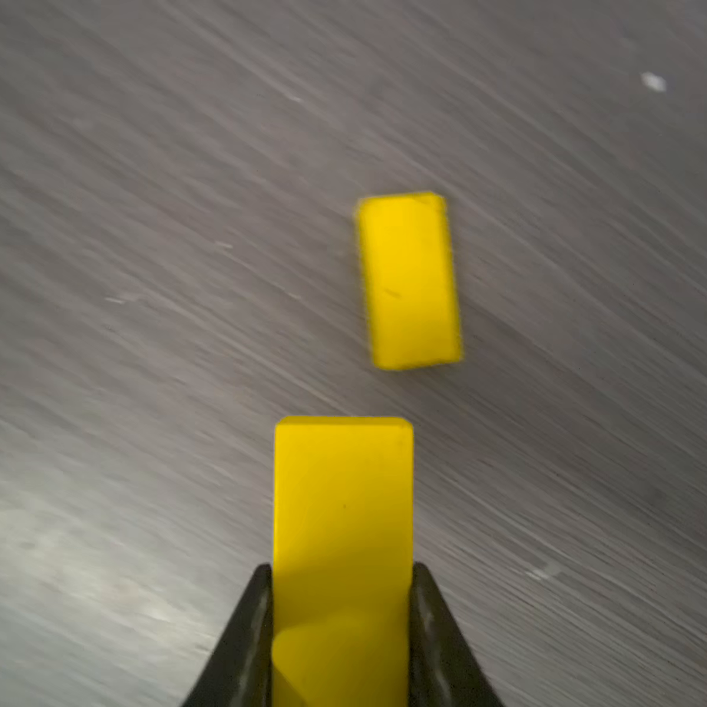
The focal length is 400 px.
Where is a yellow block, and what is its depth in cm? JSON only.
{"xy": [343, 460], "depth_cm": 7.9}
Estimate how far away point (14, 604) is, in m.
0.145
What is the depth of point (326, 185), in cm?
16.1
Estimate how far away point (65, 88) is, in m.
0.151
